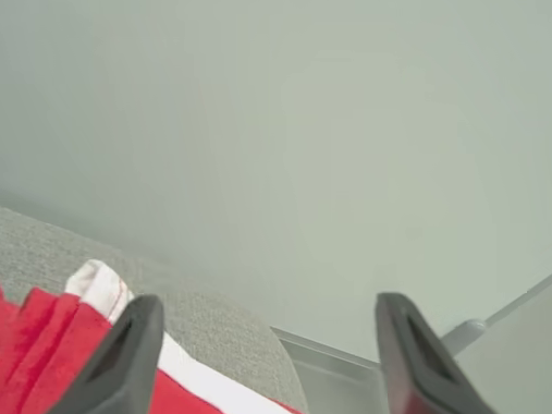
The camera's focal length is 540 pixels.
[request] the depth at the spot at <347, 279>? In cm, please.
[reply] 72.6 centimetres
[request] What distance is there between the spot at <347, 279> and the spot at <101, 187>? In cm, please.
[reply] 34.1 centimetres
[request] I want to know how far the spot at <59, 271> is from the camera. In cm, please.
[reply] 29.1 centimetres
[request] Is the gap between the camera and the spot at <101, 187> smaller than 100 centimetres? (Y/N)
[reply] Y
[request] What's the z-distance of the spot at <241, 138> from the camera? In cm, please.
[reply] 56.6 centimetres
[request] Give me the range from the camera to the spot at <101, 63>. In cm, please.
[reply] 49.8 centimetres
